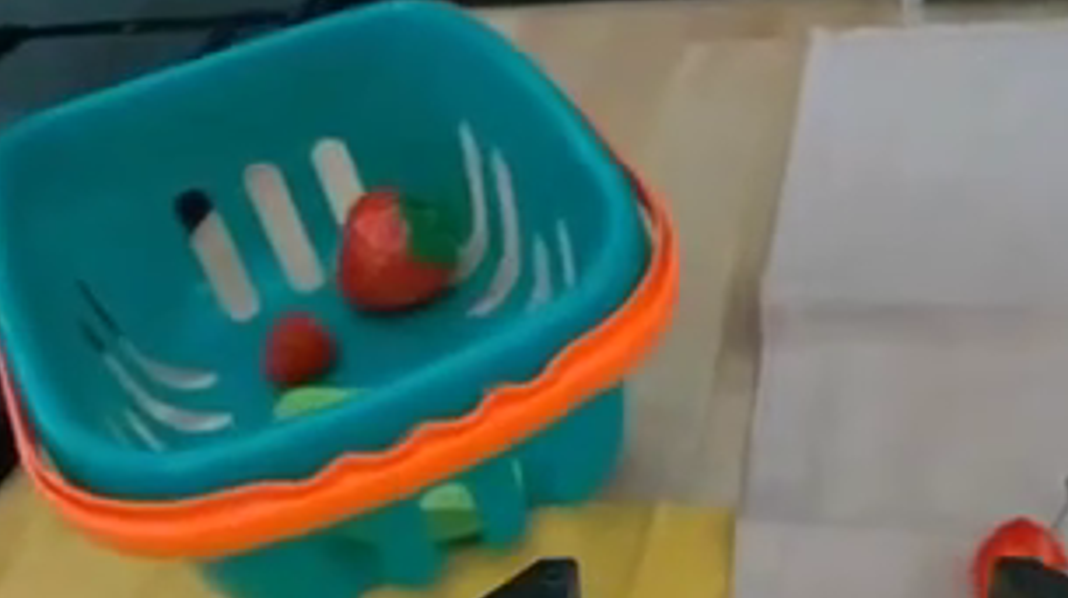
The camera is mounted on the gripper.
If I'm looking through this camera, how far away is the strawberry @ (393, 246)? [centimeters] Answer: 40.0
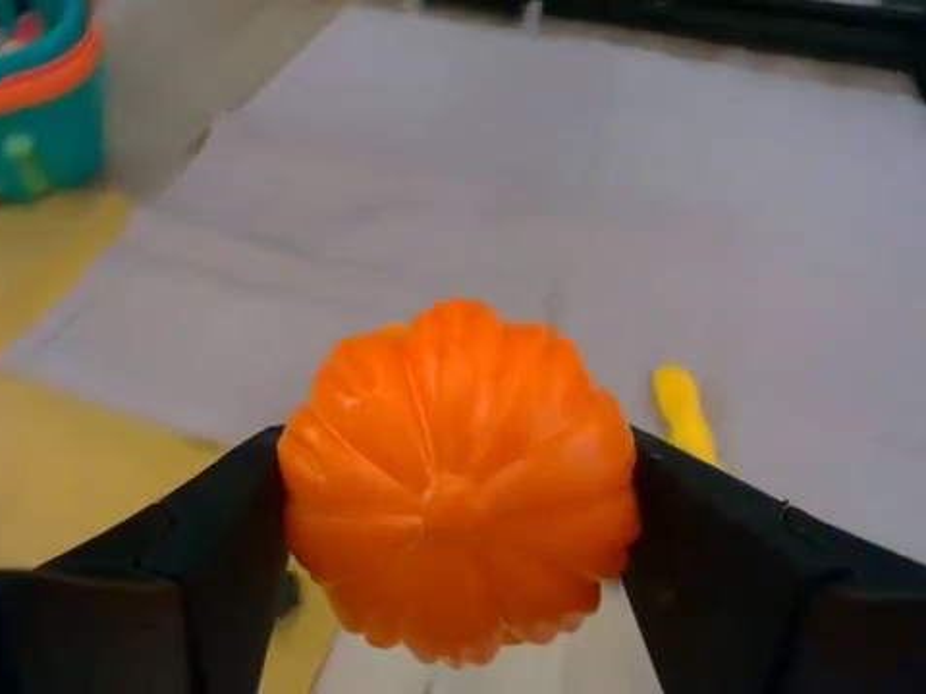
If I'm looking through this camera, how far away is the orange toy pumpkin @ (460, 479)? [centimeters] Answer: 7.4
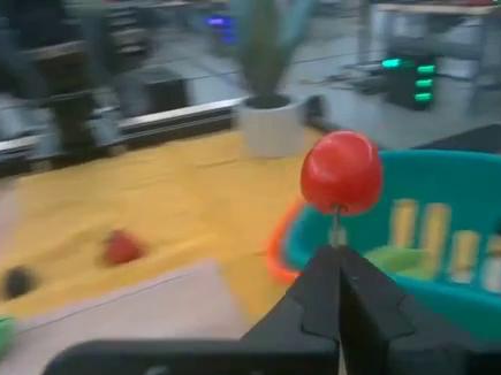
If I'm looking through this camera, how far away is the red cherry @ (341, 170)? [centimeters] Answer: 10.7
